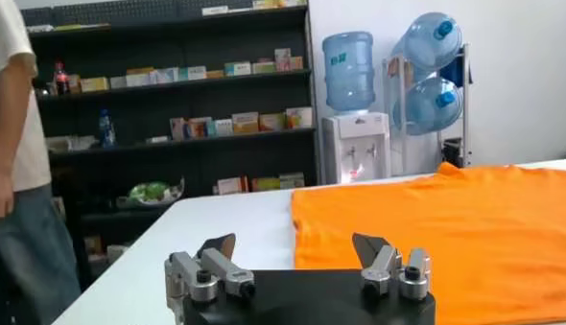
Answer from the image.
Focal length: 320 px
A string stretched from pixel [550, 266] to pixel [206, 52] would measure 6.1 feet.
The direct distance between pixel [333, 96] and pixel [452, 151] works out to 2.7 feet.
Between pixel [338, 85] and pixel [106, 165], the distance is 4.9 feet.
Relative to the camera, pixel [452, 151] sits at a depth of 6.3 feet.
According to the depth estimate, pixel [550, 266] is 1.1 feet from the camera.
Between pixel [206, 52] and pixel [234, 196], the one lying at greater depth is pixel [206, 52].
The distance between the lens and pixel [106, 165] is 6.4 feet.
